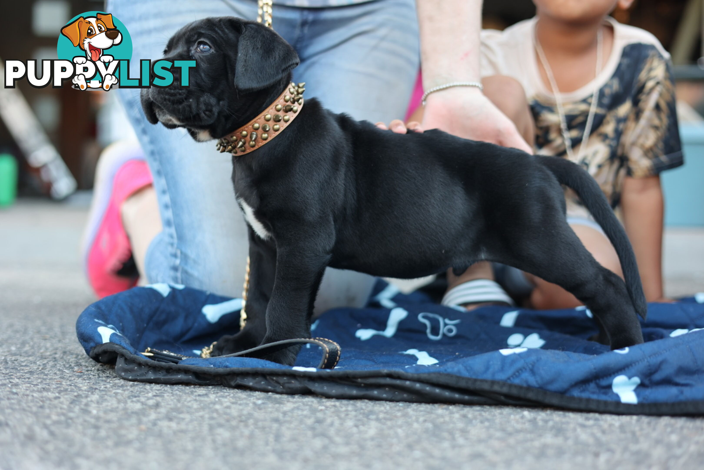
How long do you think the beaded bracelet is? 6.2 centimeters
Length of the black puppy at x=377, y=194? 50.9 centimeters
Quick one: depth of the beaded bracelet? 108.0 centimeters
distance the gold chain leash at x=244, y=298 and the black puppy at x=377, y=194 20.4 centimeters
